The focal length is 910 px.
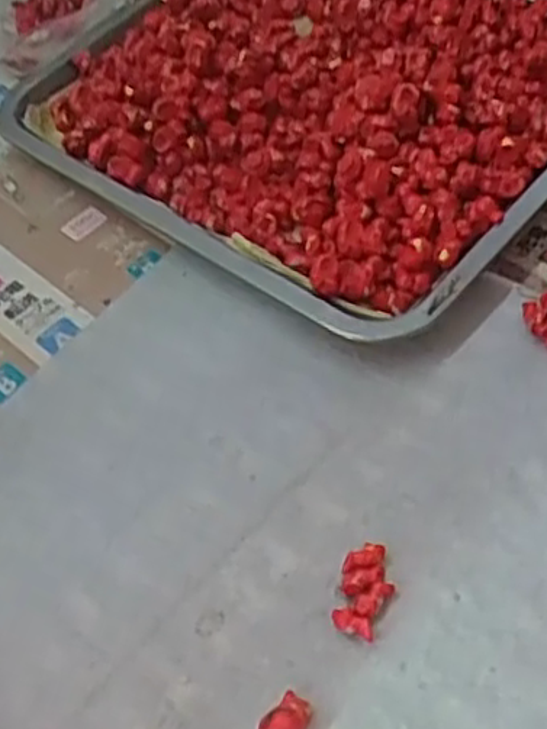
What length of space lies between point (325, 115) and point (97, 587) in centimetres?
28.0

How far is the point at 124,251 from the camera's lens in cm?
49.2

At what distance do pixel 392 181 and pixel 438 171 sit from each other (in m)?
0.02

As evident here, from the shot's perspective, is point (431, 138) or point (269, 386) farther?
point (431, 138)

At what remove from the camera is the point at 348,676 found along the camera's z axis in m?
0.33

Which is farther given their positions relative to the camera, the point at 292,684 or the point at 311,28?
the point at 311,28

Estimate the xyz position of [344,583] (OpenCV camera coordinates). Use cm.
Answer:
(2.8, 8.6, 35.1)

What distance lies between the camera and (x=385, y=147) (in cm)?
46.0

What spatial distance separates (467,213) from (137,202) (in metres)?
0.17

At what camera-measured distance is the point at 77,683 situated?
1.130ft

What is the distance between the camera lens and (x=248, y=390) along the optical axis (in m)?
0.42

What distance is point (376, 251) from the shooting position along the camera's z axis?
436 mm

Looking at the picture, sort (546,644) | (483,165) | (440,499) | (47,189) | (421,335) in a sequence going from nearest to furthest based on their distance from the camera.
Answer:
(546,644)
(440,499)
(421,335)
(483,165)
(47,189)

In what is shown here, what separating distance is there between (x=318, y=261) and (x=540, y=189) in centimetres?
11.2

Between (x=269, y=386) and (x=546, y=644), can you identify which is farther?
(x=269, y=386)

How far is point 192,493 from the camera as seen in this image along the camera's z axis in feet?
1.28

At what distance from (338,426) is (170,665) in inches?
4.93

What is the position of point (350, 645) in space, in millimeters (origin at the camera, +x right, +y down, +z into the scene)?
(29, 107, 338)

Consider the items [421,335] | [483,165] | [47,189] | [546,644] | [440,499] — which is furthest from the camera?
[47,189]

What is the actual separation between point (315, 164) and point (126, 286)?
0.12 meters

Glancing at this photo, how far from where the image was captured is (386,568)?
0.36m

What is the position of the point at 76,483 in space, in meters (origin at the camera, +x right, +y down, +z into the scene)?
(-0.087, 0.053, 0.403)

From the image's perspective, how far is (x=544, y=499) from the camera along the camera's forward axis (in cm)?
36.6
